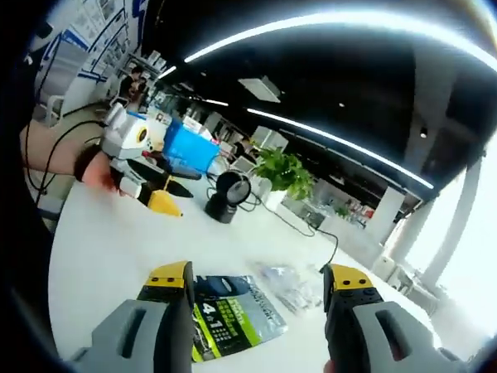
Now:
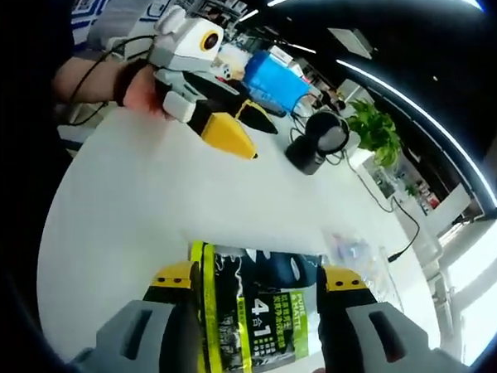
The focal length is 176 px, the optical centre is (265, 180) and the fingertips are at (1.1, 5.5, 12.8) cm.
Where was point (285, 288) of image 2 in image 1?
[222, 296]
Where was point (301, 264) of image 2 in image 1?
[231, 282]
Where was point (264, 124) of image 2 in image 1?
[183, 192]
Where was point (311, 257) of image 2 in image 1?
[237, 277]
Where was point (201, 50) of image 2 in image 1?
[137, 142]
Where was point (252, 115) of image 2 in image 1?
[174, 187]
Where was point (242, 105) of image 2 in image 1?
[167, 180]
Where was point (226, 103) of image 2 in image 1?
[157, 181]
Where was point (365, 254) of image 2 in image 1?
[291, 271]
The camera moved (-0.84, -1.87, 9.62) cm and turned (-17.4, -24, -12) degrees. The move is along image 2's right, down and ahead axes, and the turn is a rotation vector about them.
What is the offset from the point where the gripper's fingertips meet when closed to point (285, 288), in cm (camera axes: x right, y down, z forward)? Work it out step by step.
Same point in image 1: (222, 296)
Lens distortion: too large to triangulate
Depth ≈ 14.0 cm
Right of the camera ≈ 1.8 cm
Down from the camera ≈ 9.9 cm
From the fingertips = (right, down, depth) - fingertips = (1.8, 9.9, 14.0) - (1.1, 5.5, 12.8) = (0.7, 4.4, 1.2) cm
Between the fingers? no
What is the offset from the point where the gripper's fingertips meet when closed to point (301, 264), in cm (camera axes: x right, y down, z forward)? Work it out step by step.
Same point in image 1: (231, 282)
Lens distortion: too large to triangulate
Depth ≈ 17.2 cm
Right of the camera ≈ 3.9 cm
Down from the camera ≈ 9.0 cm
From the fingertips = (right, down, depth) - fingertips = (3.9, 9.0, 17.2) - (1.1, 5.5, 12.8) = (2.8, 3.5, 4.4) cm
Between the fingers? no
